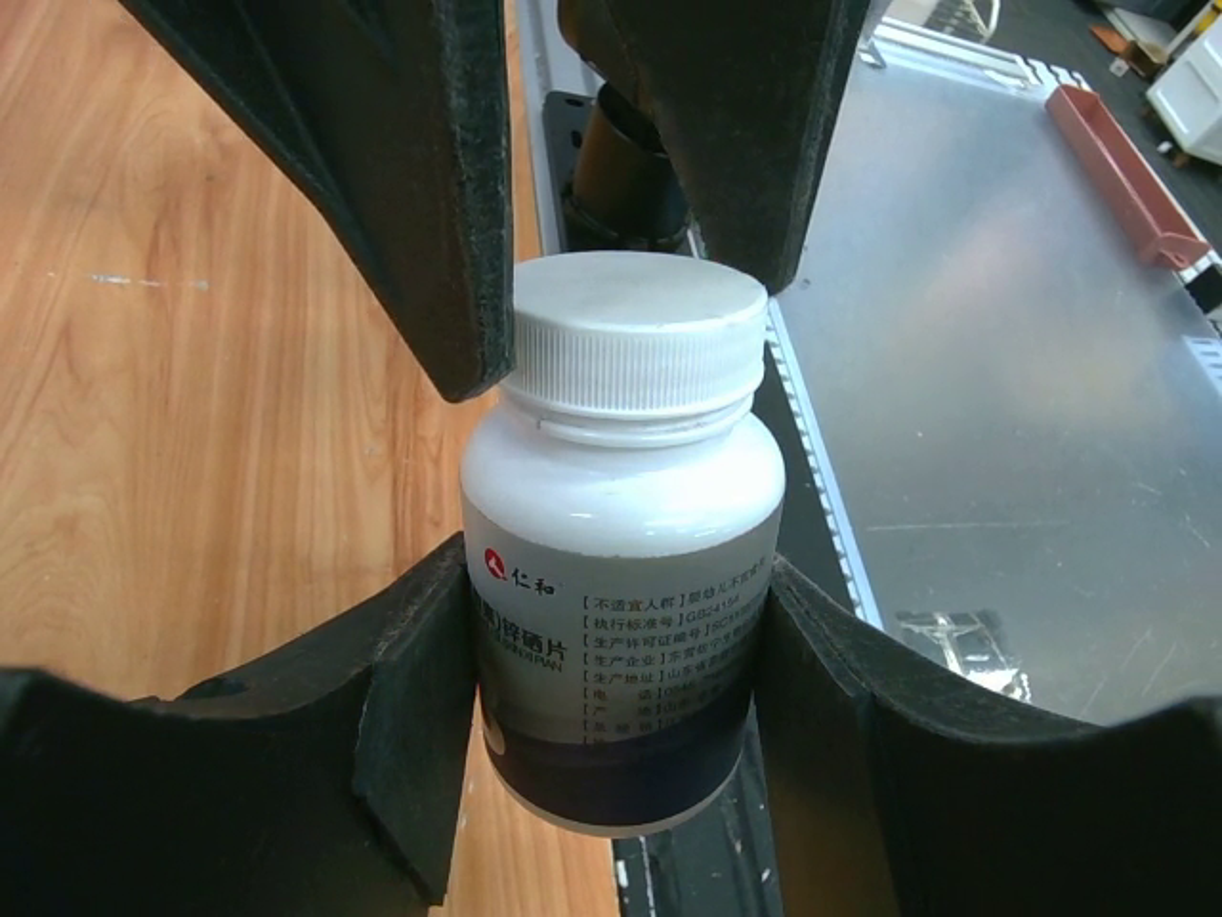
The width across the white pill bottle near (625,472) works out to 1.7 inches.
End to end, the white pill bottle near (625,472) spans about 3.7 inches.
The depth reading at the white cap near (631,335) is 3.4 inches.
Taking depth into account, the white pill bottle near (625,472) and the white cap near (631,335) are 0.7 inches apart.
